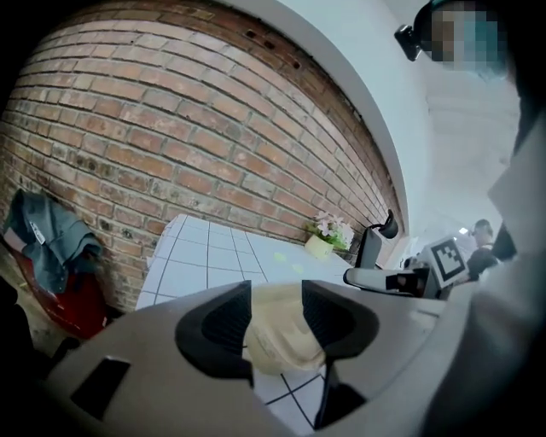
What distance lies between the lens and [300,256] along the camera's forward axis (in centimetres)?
45.6

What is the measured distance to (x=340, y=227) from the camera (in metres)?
0.472

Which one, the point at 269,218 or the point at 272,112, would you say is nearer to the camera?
the point at 272,112

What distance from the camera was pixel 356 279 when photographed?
6.58 inches

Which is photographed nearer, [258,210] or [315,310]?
[315,310]

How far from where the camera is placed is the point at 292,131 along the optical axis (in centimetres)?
39.1

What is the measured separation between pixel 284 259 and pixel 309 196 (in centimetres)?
28.5

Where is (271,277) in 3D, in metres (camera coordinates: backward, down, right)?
(-0.268, 0.130, -0.006)

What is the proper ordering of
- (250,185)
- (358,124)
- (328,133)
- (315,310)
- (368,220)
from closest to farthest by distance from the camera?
(315,310)
(250,185)
(328,133)
(358,124)
(368,220)

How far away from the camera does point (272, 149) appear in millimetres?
390

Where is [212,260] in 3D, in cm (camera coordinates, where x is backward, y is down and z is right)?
(-22.9, 8.2, -12.1)

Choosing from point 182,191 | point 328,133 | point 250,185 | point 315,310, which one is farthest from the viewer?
point 328,133

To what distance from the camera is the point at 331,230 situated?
496mm

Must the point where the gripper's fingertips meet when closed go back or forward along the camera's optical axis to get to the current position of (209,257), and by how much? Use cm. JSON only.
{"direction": "forward", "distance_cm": 12.3}

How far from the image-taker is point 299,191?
494 millimetres

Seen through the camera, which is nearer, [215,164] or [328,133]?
[215,164]

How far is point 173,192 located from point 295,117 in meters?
0.459

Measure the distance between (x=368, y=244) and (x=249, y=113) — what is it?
0.921 metres

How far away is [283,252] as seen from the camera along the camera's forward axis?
0.426m

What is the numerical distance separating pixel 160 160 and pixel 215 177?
0.538ft

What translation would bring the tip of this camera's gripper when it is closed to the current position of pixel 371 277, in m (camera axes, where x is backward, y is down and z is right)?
(-0.044, 0.034, 0.135)

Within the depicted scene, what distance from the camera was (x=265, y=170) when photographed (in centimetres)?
40.8

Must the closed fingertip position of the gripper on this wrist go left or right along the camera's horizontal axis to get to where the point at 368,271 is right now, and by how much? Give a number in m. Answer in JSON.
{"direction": "right", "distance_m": 0.134}

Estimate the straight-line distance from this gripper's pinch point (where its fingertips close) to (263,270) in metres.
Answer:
0.182

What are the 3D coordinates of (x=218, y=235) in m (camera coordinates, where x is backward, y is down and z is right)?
(-0.324, 0.046, -0.147)

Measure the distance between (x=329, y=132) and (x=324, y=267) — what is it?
543 millimetres

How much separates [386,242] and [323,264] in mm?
1608
